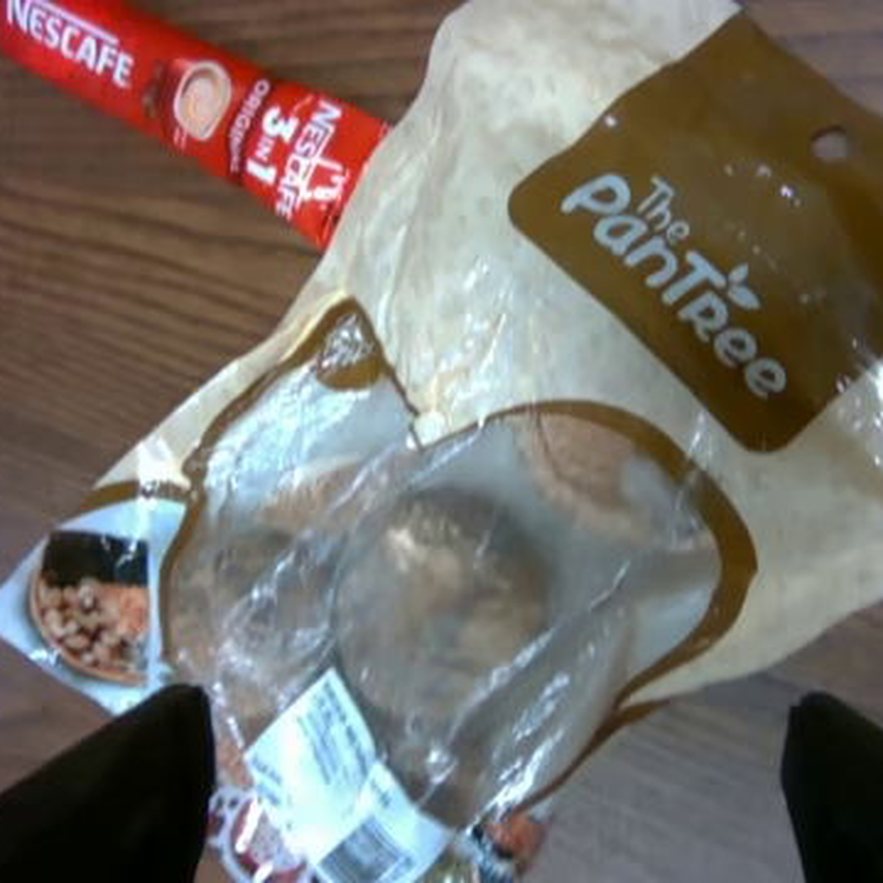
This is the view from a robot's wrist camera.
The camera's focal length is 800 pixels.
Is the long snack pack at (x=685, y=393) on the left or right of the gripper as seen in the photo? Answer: My answer: right.
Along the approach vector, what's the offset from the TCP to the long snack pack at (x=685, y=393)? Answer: Approx. 59 millimeters.
